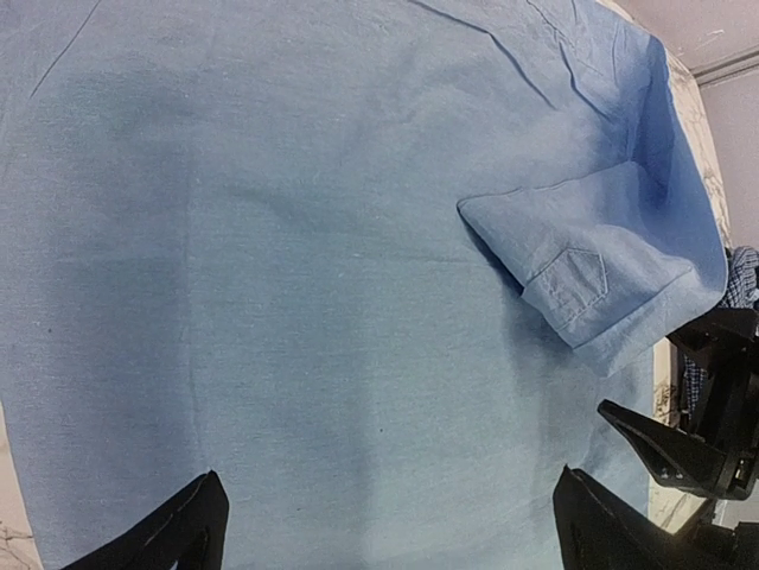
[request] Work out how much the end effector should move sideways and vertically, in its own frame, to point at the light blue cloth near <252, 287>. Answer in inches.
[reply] 2.3 inches left / 0.8 inches up
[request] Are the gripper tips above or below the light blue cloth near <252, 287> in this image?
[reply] below
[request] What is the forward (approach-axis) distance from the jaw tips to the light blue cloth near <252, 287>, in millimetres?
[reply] 88 millimetres
